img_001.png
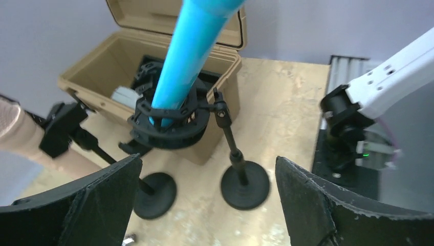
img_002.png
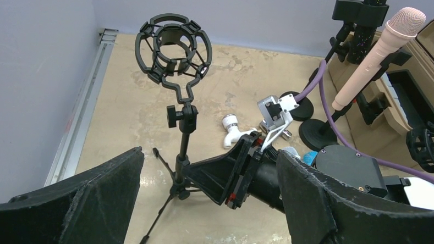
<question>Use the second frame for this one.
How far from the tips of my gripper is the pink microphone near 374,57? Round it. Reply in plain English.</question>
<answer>The distance from the fingertips to the pink microphone near 374,57 is 42 centimeters.</answer>
